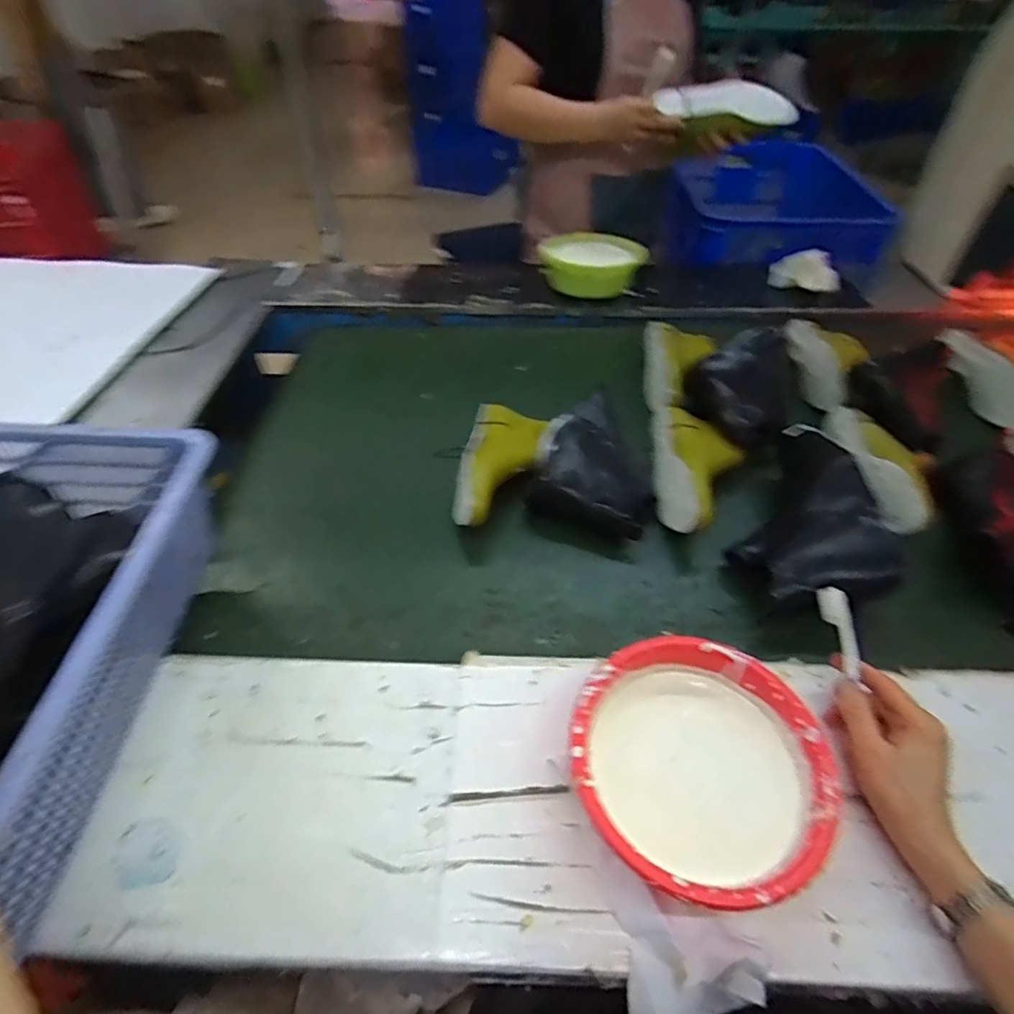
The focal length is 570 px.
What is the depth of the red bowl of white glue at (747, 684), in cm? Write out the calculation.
Endpoints: (704, 639), (706, 908)
Physical size ≈ 21.5 cm
Size in the image = √((706 − 704)² + (908 − 639)²) = 269 px
Depth = focal length × physical size / size in the image = 570 × 21.5 / 269 = 45.6 cm
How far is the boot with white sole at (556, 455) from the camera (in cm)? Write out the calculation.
Endpoints: (454, 492), (652, 492)
Physical size ≈ 26.2 cm
Size in the image = 652 − 454 = 198 px
Depth = focal length × physical size / size in the image = 570 × 26.2 / 198 = 75.4 cm
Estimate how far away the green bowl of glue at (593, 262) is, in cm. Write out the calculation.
Endpoints: (537, 256), (649, 256)
Physical size ≈ 22.0 cm
Size in the image = 649 − 537 = 112 px
Depth = focal length × physical size / size in the image = 570 × 22.0 / 112 = 112.0 cm
